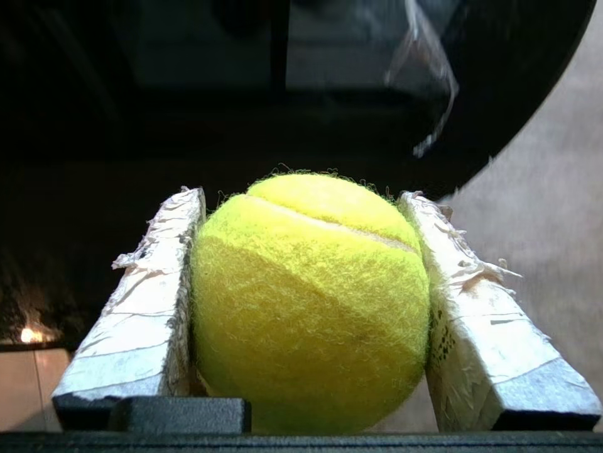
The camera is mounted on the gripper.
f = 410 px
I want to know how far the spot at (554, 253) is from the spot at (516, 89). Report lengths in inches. 21.0 inches
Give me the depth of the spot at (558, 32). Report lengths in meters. 0.332 meters
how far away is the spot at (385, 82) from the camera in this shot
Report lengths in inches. 12.3 inches
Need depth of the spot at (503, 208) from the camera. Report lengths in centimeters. 77.0 centimeters
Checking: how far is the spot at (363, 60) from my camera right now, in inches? 12.4 inches
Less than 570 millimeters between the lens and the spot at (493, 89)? Yes
